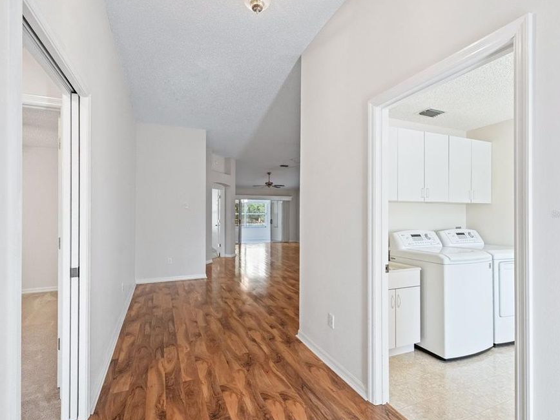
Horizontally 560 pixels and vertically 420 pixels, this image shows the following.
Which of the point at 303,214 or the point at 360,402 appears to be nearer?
the point at 360,402

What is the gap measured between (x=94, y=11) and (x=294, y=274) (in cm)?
513

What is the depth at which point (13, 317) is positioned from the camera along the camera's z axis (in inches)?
32.3

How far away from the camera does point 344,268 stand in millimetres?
2183

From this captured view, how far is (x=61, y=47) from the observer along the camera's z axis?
50.2 inches

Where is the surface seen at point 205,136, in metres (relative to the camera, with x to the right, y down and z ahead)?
(-1.44, -1.42, 5.59)

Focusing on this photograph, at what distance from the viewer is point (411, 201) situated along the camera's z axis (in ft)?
9.64

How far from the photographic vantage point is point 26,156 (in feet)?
13.9

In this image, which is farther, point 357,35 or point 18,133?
point 357,35

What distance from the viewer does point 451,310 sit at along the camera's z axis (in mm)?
2446

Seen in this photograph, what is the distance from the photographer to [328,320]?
7.80 feet

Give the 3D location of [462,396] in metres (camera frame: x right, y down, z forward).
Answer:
(1.27, 1.29, 1.98)

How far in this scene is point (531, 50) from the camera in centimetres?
105

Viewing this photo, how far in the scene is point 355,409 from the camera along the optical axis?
5.91 ft

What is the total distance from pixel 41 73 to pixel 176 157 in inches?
121

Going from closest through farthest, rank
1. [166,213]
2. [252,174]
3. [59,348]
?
1. [59,348]
2. [166,213]
3. [252,174]

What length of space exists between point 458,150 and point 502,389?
2308mm

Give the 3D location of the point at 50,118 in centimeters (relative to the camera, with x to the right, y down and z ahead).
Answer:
(-242, -96, 302)

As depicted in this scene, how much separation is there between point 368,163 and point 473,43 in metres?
0.80

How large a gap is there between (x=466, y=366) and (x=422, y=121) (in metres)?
2.58

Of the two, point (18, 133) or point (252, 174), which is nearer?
point (18, 133)

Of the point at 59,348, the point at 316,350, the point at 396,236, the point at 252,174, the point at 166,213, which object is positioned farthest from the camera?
the point at 252,174

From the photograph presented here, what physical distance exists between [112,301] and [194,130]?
364 centimetres
